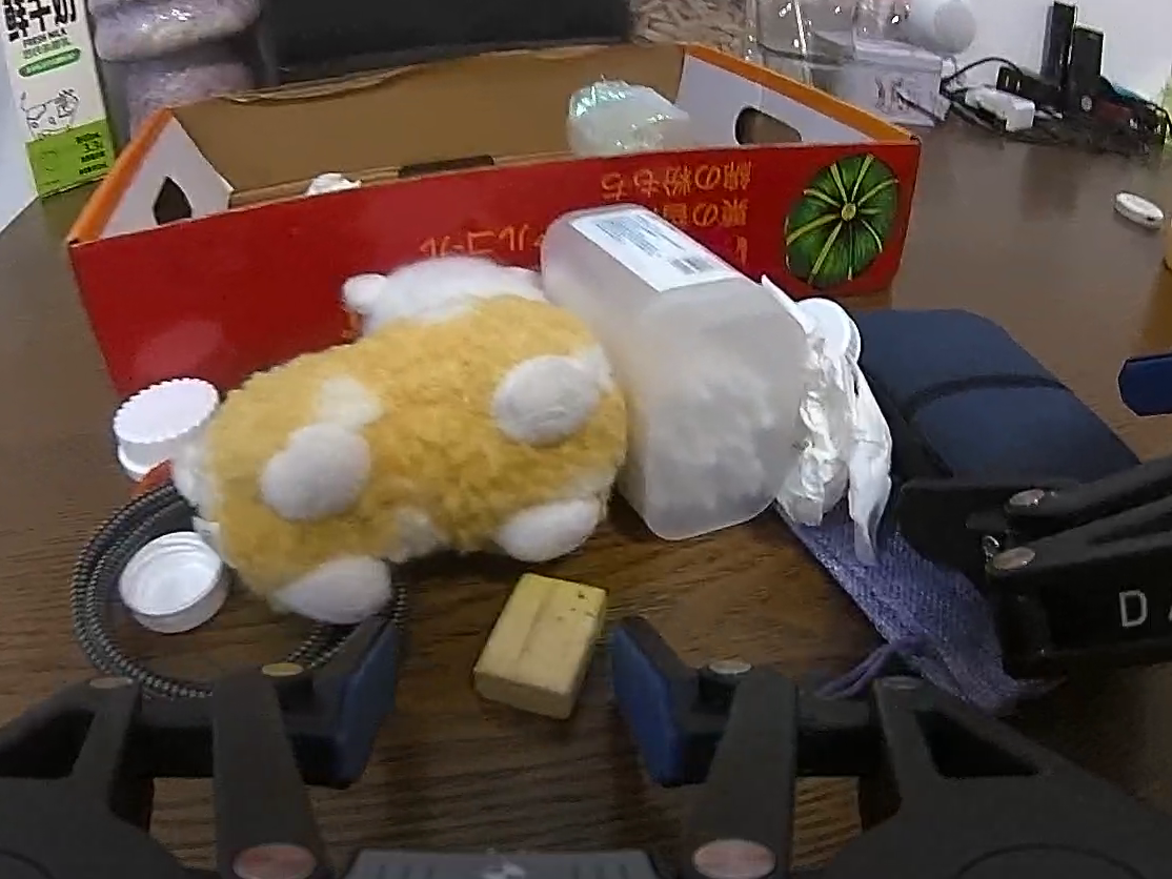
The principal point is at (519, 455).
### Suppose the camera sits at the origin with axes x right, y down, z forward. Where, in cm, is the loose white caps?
(-8.7, 3.6, 19.1)

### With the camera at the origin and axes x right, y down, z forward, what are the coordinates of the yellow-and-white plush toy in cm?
(-2.0, 0.5, 16.3)

